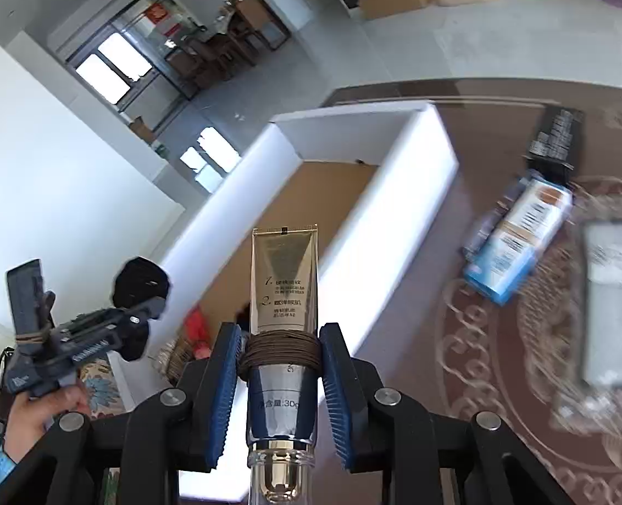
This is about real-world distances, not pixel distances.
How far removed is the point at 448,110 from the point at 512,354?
1.258ft

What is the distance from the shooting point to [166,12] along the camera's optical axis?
13.606ft

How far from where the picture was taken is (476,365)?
26.1 cm

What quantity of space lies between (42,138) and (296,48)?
9.301ft

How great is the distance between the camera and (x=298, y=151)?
599mm

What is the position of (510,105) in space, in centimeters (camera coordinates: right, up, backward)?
(29.6, 21.0, -39.8)

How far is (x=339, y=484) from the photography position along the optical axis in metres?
0.259

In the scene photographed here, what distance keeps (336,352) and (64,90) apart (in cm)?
361.0

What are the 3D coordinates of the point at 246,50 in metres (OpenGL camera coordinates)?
(-0.781, 2.656, -3.816)

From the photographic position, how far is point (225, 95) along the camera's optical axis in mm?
3679

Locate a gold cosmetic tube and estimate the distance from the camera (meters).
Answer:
(282, 286), 0.123 meters

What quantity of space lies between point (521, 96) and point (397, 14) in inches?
104.47

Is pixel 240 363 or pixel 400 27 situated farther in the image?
pixel 400 27

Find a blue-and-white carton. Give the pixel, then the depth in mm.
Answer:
(517, 247), 269 mm

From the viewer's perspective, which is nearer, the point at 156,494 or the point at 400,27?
the point at 156,494

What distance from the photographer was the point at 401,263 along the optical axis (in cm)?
36.9

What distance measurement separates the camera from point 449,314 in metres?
0.305

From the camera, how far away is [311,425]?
0.317ft

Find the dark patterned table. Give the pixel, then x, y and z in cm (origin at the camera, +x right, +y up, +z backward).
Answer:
(425,341), at (11.0, -8.4, -30.4)

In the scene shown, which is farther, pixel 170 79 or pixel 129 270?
pixel 170 79

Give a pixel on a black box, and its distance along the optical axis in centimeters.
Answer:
[553, 139], 28.9 centimeters
